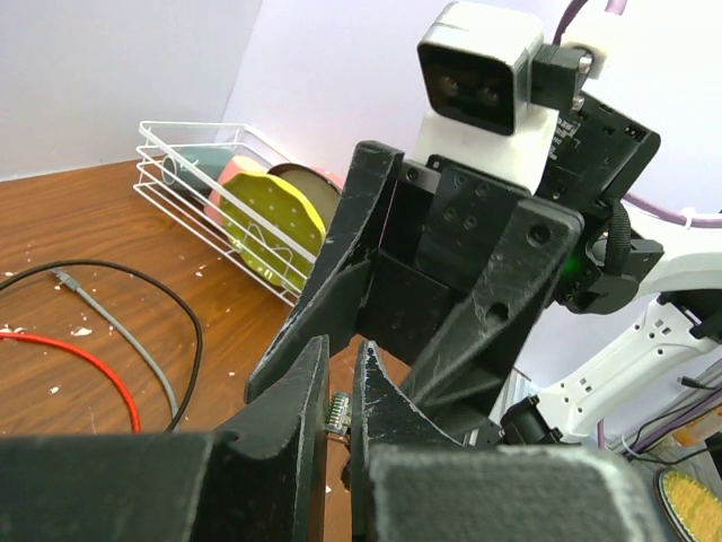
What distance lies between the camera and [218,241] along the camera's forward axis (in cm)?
72.2

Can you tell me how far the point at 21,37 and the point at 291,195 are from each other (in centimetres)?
36.0

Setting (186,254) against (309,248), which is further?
(186,254)

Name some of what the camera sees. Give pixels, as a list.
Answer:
- plug (336, 413)

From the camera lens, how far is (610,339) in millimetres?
793

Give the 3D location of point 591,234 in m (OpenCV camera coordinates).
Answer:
(0.131, -0.024, 0.256)

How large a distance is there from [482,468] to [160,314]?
59.3 centimetres

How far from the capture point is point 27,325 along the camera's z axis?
0.46m

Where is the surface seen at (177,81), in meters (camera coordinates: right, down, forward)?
(-0.333, -0.336, 0.761)

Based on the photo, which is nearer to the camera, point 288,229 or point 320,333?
point 320,333

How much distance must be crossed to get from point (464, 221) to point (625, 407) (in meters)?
0.80

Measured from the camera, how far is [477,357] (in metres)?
0.19

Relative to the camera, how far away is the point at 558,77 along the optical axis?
0.16 m

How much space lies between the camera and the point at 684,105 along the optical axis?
63.2cm

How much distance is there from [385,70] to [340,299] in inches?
27.37

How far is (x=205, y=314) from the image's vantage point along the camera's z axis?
1.951 feet

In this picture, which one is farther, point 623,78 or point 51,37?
point 623,78

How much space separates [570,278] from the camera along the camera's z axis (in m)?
0.27
